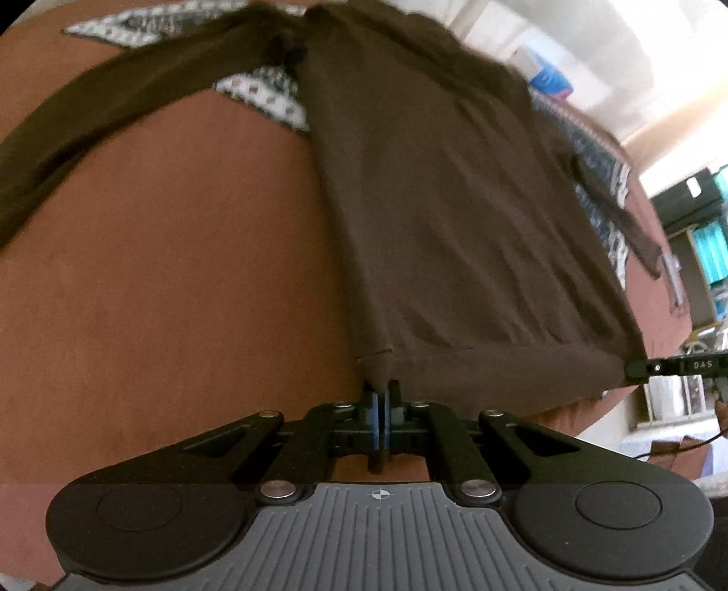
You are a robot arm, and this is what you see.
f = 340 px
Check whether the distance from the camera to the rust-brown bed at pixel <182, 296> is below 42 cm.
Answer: yes
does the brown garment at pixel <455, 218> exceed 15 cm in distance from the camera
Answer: yes
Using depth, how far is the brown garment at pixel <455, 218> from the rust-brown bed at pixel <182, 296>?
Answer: roughly 20.9 cm
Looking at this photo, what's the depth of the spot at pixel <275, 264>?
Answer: roughly 20.0 cm
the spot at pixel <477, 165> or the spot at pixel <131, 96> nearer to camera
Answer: the spot at pixel <131, 96>
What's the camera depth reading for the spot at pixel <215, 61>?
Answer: roughly 21.7 cm
